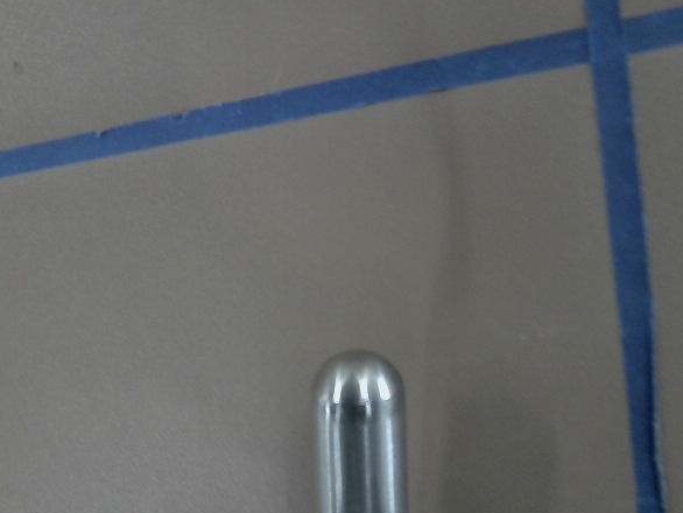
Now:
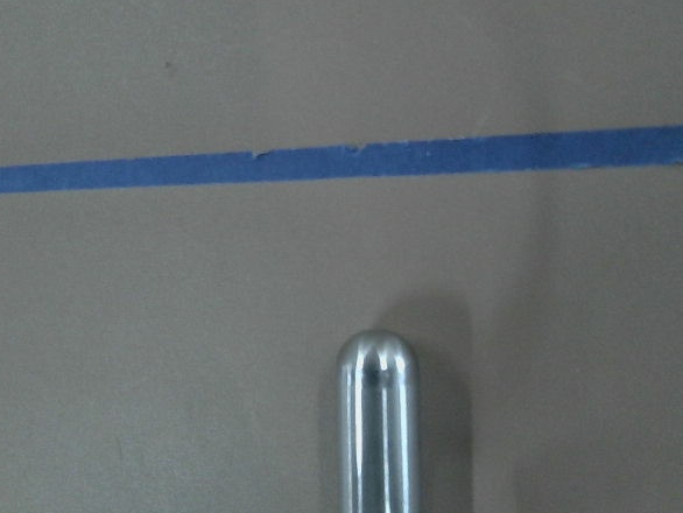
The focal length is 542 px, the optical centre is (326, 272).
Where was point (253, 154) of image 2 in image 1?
[97, 133]
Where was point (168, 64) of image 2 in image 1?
[15, 64]
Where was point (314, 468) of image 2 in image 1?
[191, 405]
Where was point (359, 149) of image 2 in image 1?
[184, 116]
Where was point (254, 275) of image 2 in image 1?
[114, 240]
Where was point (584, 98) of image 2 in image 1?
[352, 47]
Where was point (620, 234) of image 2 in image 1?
[399, 158]
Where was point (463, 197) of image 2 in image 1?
[273, 145]
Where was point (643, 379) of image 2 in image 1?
[438, 278]
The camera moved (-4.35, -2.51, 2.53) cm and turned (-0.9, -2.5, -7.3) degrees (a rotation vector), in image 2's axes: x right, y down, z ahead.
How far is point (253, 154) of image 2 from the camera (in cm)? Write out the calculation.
In image 1: (97, 133)
Lens distortion: small
Corrected for the turn = (97, 133) rotated by (0.9, 2.5, 7.3) degrees = (143, 100)
Parallax in x = 143 - 253 = -110 px
Pixels from centre = 143 - 326 = -183 px
Depth = (focal length · move right - pixels from centre · move ahead) / parallax = (542 · (-4.35) - (-183) · 2.53) / (-110) = (-2357.7 - (-462.99)) / (-110) = -1894.71 / (-110) = 17.2 cm
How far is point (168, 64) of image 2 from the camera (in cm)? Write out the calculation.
In image 1: (15, 64)
Lens distortion: small
Corrected for the turn = (15, 64) rotated by (0.9, 2.5, 7.3) degrees = (72, 23)
Parallax in x = 72 - 168 = -96 px
Pixels from centre = 72 - 326 = -254 px
Depth = (focal length · move right - pixels from centre · move ahead) / parallax = (542 · (-4.35) - (-254) · 2.53) / (-96) = (-2357.7 - (-642.62)) / (-96) = -1715.08 / (-96) = 17.9 cm
